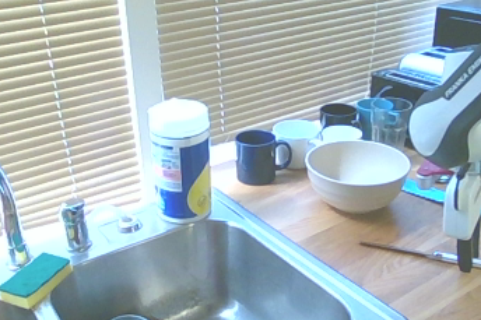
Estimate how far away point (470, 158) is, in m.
0.671
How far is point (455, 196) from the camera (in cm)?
74.4
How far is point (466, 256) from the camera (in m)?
0.835
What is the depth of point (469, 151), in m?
0.661
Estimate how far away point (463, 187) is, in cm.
75.5
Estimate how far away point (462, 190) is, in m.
0.753
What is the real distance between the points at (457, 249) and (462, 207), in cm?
11.8
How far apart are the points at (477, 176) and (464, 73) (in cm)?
23.9
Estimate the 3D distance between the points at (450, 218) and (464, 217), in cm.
1.8
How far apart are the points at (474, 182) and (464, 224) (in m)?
0.061
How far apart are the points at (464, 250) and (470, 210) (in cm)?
11.2
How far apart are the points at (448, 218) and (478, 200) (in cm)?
7.2
